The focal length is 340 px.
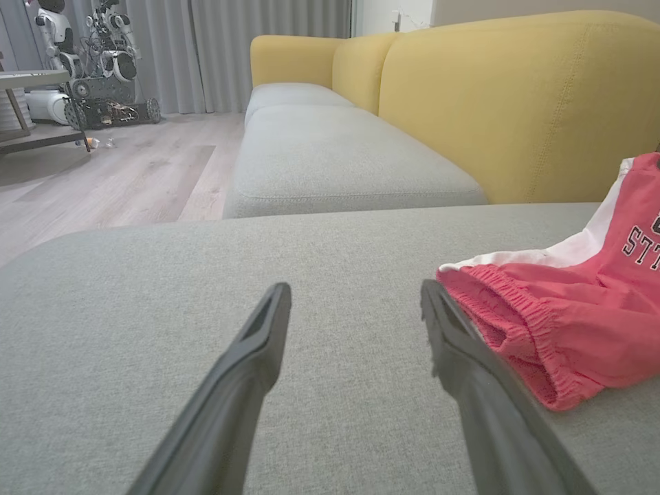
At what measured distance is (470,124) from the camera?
84.7cm

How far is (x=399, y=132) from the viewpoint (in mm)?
1114

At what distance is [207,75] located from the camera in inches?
132.69

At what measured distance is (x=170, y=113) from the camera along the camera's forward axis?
3430mm

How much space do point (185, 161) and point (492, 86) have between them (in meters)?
1.718

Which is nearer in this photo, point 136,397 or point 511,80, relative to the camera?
point 136,397

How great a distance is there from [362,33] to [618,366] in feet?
10.757

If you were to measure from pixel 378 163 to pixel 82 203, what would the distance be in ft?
4.436

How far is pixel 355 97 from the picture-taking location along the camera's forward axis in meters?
1.940

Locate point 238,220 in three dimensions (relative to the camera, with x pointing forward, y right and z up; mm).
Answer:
(482, -127, 37)

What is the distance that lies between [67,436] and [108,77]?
3.433m

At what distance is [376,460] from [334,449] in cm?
2.5

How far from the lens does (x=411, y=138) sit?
3.383 ft

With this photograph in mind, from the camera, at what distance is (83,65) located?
291.6cm

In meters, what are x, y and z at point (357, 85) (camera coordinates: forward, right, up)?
(1.876, 0.155, 0.890)

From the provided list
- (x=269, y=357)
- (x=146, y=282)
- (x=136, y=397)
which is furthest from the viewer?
(x=146, y=282)

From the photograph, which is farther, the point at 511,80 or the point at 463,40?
the point at 463,40

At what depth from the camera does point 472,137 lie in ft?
2.759

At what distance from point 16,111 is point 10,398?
3.235 m

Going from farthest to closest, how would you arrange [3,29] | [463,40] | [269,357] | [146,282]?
[3,29] > [463,40] > [146,282] > [269,357]

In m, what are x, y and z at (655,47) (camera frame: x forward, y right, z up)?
(0.562, 0.597, 0.372)

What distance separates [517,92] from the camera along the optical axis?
2.223ft

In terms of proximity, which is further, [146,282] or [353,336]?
[146,282]
